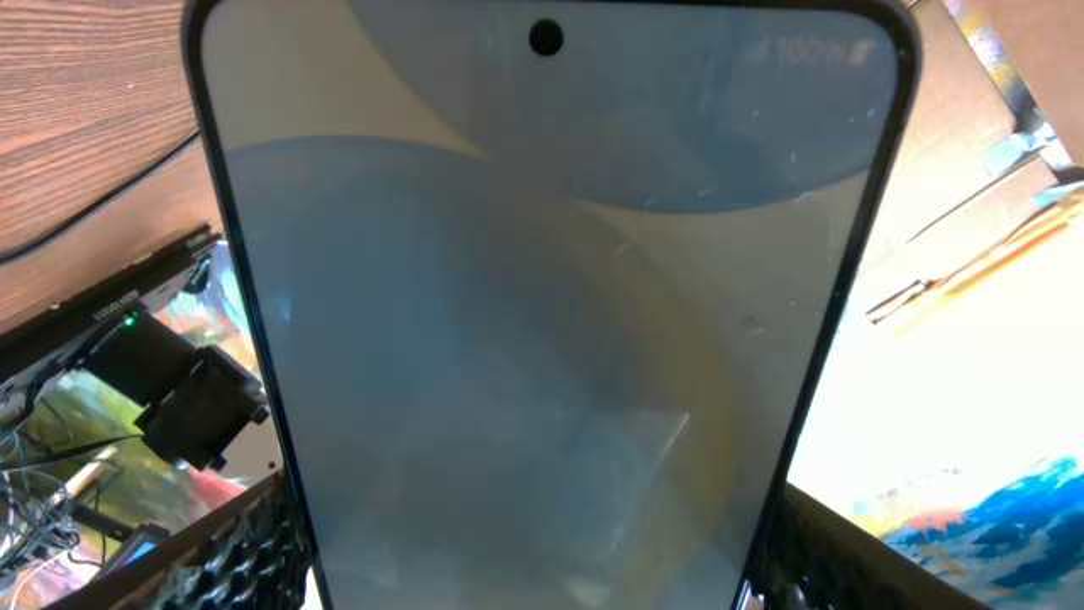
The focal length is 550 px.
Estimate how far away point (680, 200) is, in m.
0.064
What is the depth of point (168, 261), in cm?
50.0
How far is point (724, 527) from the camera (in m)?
0.085
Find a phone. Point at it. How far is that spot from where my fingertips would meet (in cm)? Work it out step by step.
Where the fingertips would meet: at (538, 500), depth: about 9.5 cm
Phone: at (547, 187), depth: about 6.4 cm
Forward = object depth - fingertip depth = 6.4 - 9.5 = -3.1 cm
Right of the fingertips: about 0.1 cm
Down from the fingertips: about -4.7 cm
Total distance = sqrt(forward^2 + right^2 + down^2) = sqrt((-3.1)^2 + 0.1^2 + (-4.7)^2) = 5.6 cm
